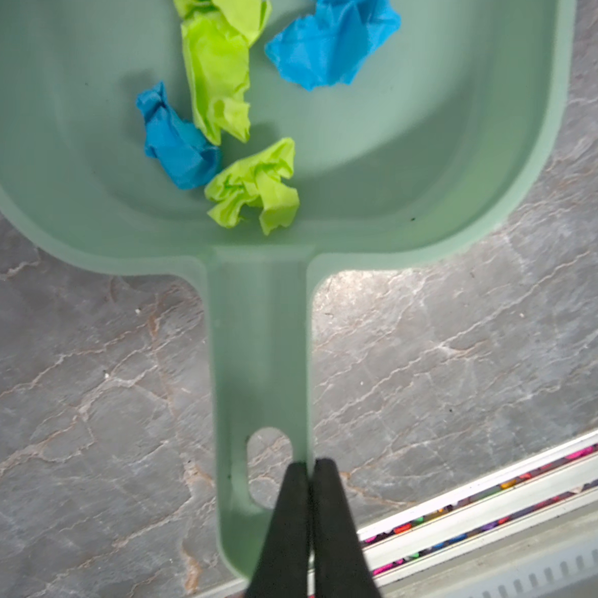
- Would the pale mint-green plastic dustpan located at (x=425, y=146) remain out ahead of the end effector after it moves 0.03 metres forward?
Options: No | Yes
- Yes
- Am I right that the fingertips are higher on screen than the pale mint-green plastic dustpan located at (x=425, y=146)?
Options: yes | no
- no
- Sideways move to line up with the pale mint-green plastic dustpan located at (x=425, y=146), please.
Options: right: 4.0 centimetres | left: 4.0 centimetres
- right: 4.0 centimetres
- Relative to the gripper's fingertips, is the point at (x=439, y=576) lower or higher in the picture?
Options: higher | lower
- lower
